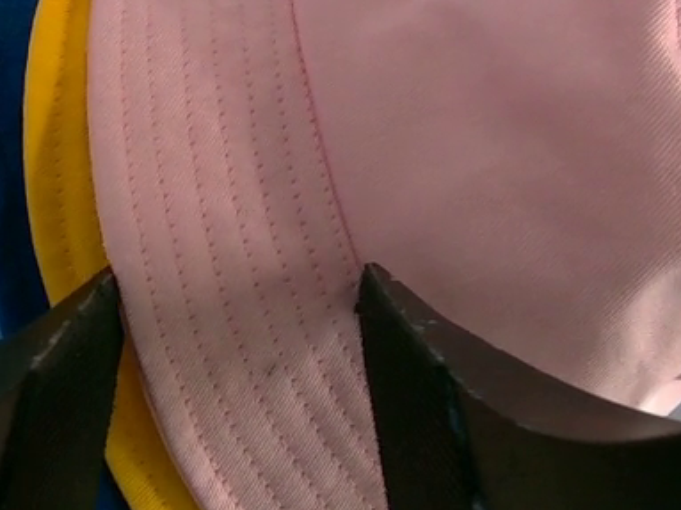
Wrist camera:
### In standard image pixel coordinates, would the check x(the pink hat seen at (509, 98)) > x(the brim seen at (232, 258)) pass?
yes

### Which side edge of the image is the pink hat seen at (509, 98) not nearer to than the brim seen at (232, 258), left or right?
left

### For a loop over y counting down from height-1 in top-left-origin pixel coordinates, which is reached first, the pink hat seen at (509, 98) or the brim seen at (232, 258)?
the brim

